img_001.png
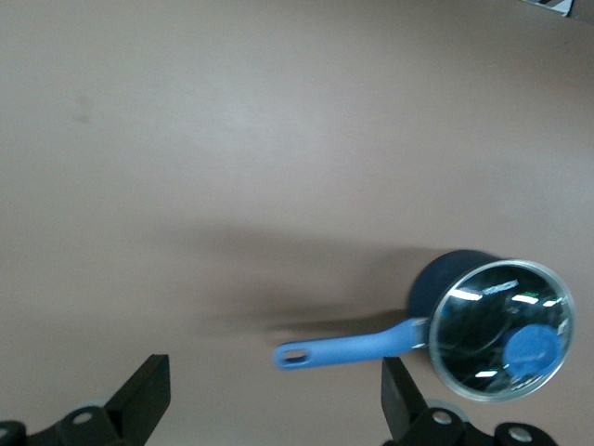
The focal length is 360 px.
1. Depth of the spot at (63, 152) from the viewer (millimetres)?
415 mm
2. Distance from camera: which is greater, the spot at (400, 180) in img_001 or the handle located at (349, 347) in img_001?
The spot at (400, 180) in img_001
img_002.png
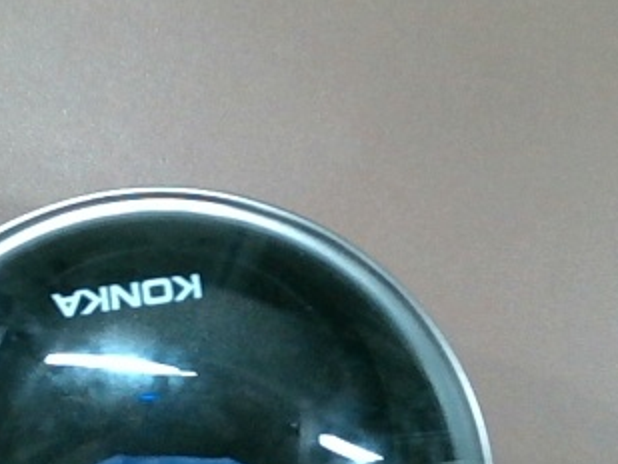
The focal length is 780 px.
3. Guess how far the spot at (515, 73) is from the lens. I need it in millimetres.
306 mm
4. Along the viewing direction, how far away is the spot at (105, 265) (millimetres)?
179 mm
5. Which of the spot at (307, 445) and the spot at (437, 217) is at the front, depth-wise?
The spot at (307, 445)
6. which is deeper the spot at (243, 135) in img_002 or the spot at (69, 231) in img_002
The spot at (243, 135) in img_002
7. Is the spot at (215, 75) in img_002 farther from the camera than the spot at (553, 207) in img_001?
No
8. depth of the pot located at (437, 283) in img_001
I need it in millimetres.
435 mm
